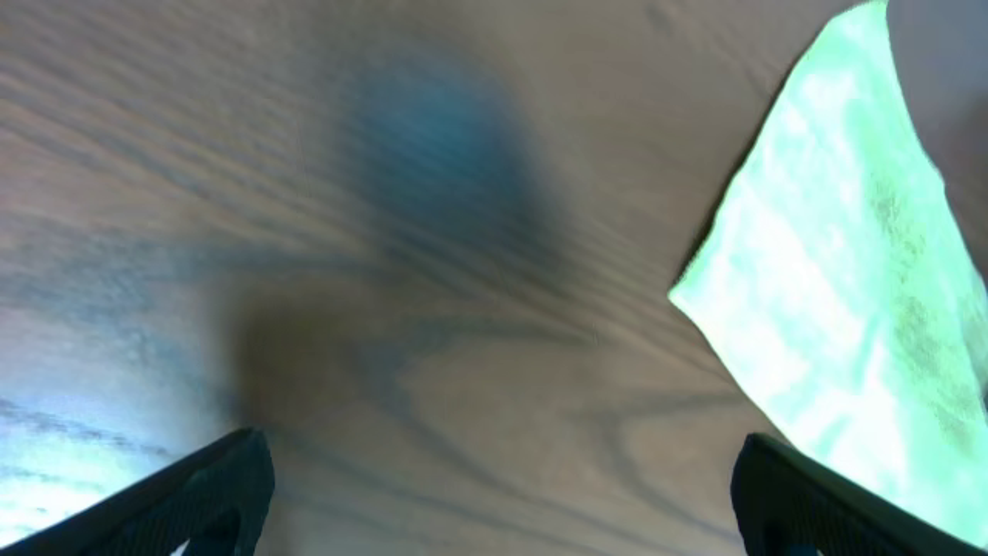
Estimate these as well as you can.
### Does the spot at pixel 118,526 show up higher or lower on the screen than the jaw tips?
The spot at pixel 118,526 is lower in the photo.

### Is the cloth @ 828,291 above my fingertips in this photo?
Yes.

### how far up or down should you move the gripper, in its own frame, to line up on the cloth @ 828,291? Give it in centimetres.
It's 7.5 cm down.

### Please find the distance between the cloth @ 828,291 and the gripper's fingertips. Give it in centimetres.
It measures 30.8 cm.

